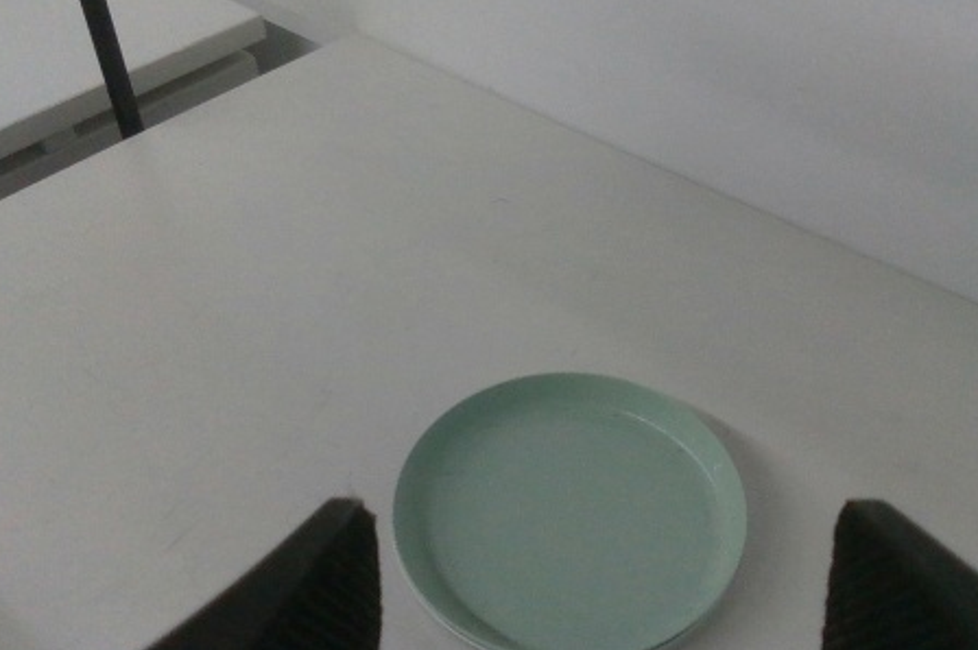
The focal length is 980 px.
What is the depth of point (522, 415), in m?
0.593
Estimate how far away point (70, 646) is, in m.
0.482
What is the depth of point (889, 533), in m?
0.104
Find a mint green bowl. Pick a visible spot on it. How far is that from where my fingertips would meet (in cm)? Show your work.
Where the fingertips would meet: pixel (605, 572), depth ≈ 11.9 cm
Mint green bowl: pixel (570, 511), depth ≈ 54.2 cm
Forward = object depth - fingertip depth = 54.2 - 11.9 = 42.3 cm
Right of the fingertips ≈ 0.7 cm
Down from the fingertips ≈ 8.1 cm
Total distance = √(forward² + right² + down²) = √(42.3² + 0.7² + 8.1²) = 43.1 cm
